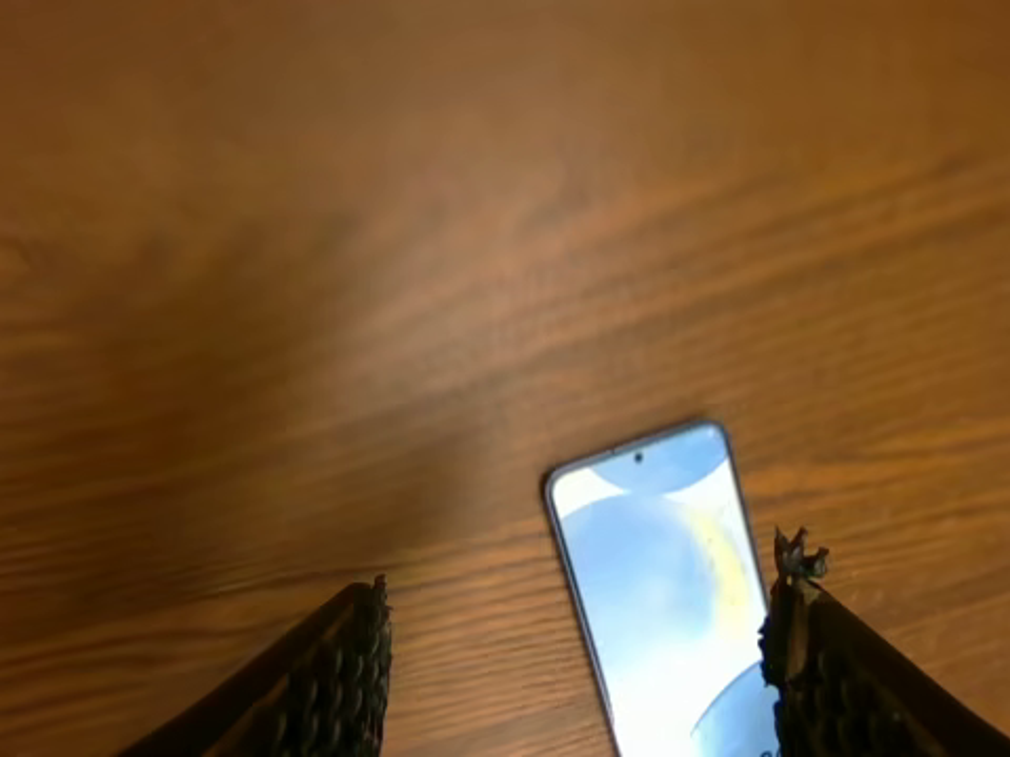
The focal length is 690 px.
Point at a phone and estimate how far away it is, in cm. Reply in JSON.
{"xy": [651, 528], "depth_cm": 26.2}
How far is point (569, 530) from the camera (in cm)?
25.4
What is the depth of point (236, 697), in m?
0.069
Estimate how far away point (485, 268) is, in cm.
24.9
